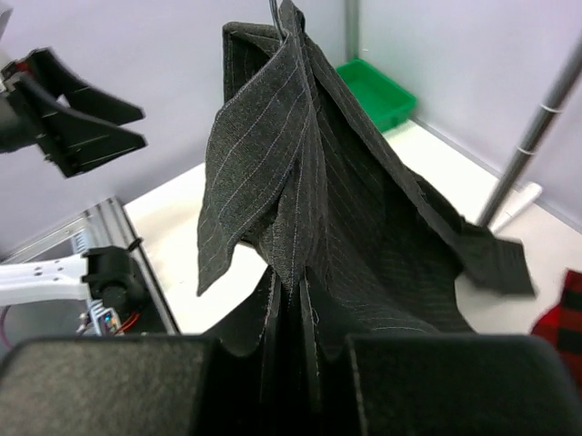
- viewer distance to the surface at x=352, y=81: 99.4 centimetres.
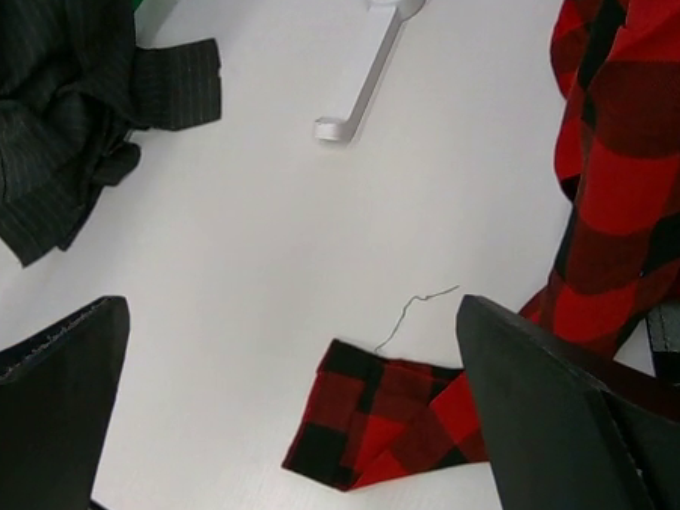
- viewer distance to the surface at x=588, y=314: 29.3 centimetres.
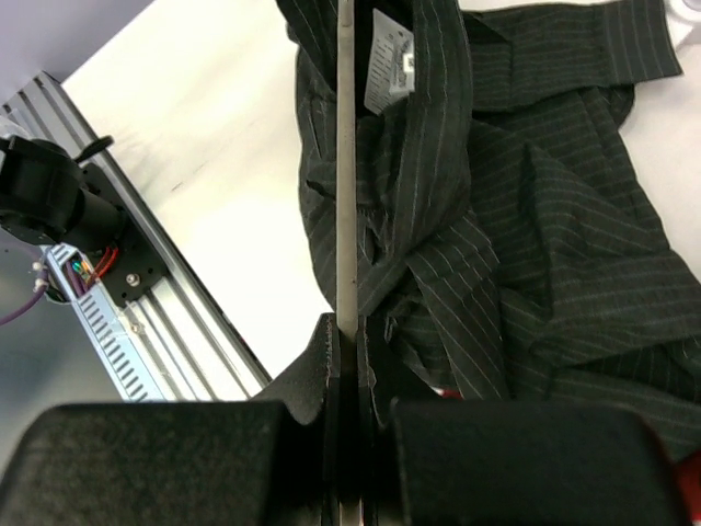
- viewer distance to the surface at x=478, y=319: 28.8 centimetres.
